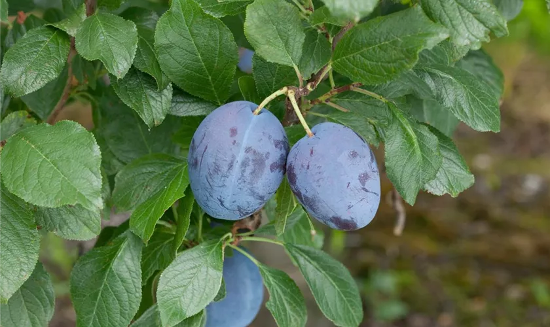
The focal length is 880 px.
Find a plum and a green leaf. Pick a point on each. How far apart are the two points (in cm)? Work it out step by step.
Plum: pixel (237, 160), depth ≈ 34.7 cm
Green leaf: pixel (386, 46), depth ≈ 33.7 cm
Offset in the image plane ≈ 7.2 cm
Depth offset = 34.7 - 33.7 = 1.0 cm
Distance = √(offset in the image plane² + depth offset²) = √(7.2² + 1.0²) = 7.3 cm
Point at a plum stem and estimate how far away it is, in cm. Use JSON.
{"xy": [298, 112], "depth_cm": 34.9}
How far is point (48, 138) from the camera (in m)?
0.35
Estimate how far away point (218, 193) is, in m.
0.36
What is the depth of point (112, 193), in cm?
42.4
